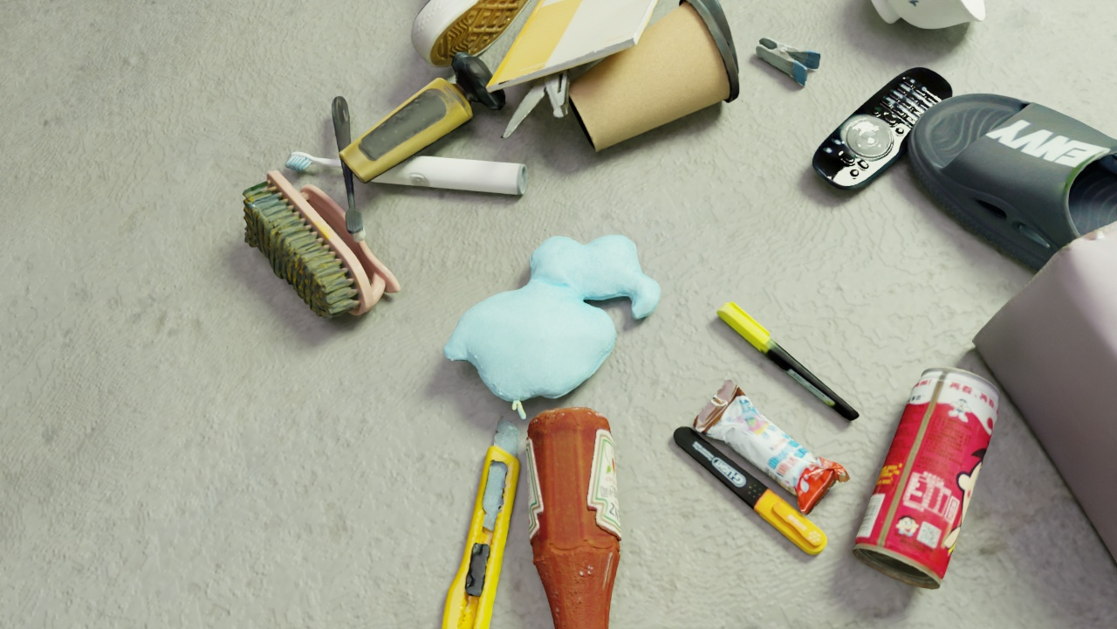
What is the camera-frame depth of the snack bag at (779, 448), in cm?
54.7
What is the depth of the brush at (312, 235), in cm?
65.5
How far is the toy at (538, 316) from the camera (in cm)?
60.0
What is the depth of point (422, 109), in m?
0.643
